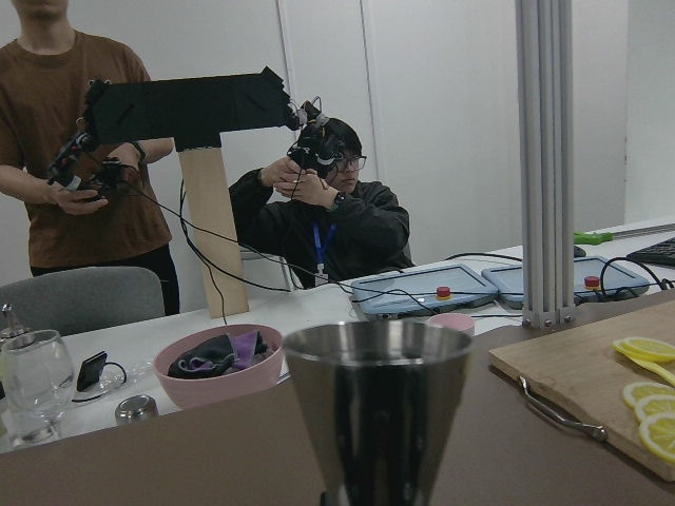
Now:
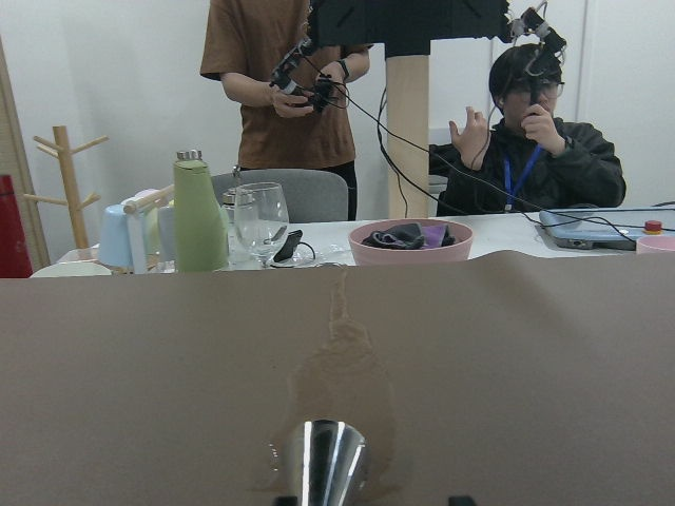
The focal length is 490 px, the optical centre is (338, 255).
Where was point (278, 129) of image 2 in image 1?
[73, 222]
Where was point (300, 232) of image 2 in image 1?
[103, 354]
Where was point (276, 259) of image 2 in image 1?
[81, 388]
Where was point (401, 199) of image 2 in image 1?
[216, 292]
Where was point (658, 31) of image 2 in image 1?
[429, 91]
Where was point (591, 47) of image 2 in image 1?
[378, 108]
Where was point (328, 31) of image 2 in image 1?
[108, 127]
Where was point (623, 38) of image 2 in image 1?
[403, 99]
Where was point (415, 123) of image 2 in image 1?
[218, 215]
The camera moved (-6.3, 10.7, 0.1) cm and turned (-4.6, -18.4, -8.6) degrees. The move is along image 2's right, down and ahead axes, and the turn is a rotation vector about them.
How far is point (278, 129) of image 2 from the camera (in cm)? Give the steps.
Same point in image 1: (73, 222)
Lens distortion: small
Corrected for the turn = (73, 222) rotated by (4.6, 18.4, 8.6) degrees = (259, 163)
Disparity in y = 163 - 129 = 34 px
Pixels from centre = 163 - 255 = -92 px
Depth = (focal length · move down - pixels from centre · move ahead) / disparity = (490 · 10.7 - (-92) · 0.1) / 34 = (5243 - (-9.2)) / 34 = 5252.2 / 34 = 154.5 cm
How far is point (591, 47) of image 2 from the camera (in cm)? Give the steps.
Same point in image 1: (378, 108)
Lens distortion: small
Corrected for the turn = (378, 108) rotated by (4.6, 18.4, 8.6) degrees = (579, 69)
Disparity in y = 69 - 47 = 22 px
Pixels from centre = 69 - 255 = -186 px
Depth = (focal length · move down - pixels from centre · move ahead) / disparity = (490 · 10.7 - (-186) · 0.1) / 22 = (5243 - (-18.6)) / 22 = 5261.6 / 22 = 239.2 cm
